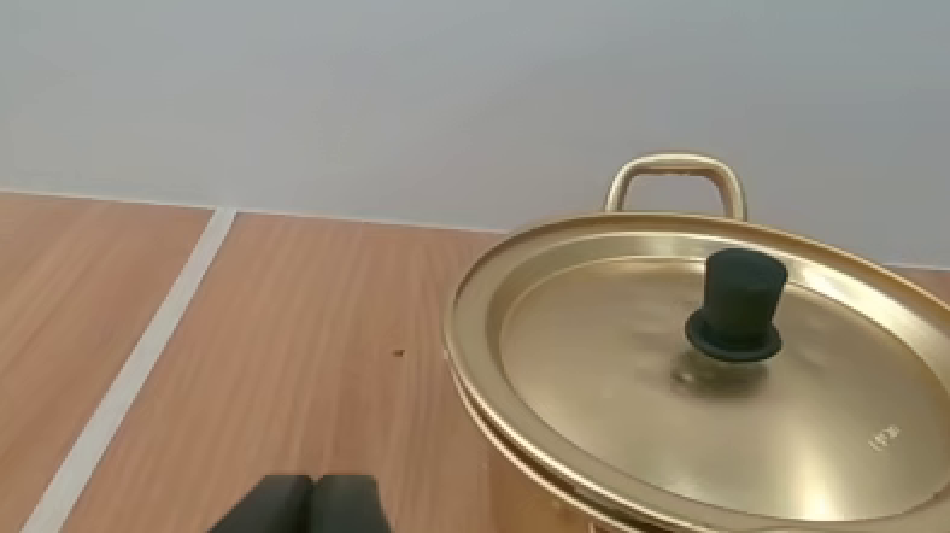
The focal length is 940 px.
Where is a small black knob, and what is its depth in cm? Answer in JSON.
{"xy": [729, 329], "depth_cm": 26.7}
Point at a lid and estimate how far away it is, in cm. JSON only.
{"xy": [714, 377], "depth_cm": 26.0}
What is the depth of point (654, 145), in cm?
46.1
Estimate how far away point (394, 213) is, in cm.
49.6
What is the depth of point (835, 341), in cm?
28.3
